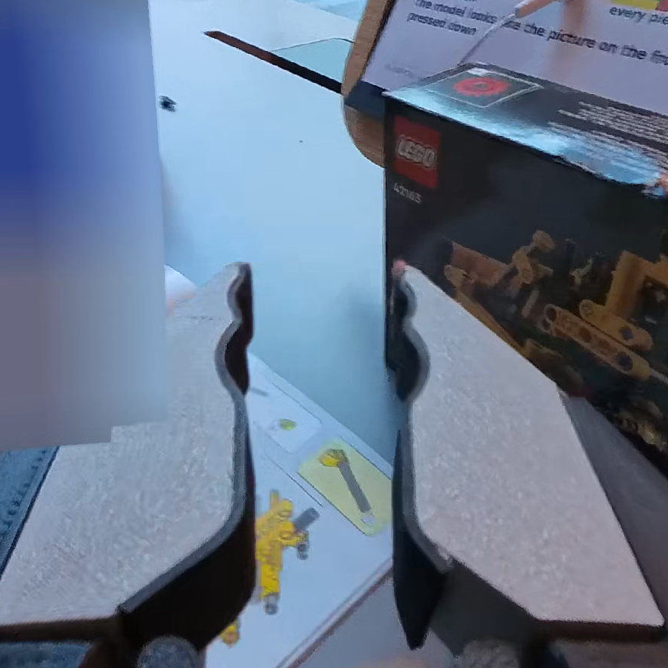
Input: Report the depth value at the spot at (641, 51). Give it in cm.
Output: 23.1 centimetres.
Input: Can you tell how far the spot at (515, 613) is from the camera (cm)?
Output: 6.5 centimetres.
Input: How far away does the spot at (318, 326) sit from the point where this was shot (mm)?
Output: 298 millimetres.
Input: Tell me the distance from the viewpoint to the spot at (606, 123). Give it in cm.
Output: 16.9 centimetres.
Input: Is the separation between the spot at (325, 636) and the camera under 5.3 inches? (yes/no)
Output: No.
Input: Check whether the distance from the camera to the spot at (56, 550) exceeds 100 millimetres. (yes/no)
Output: No.
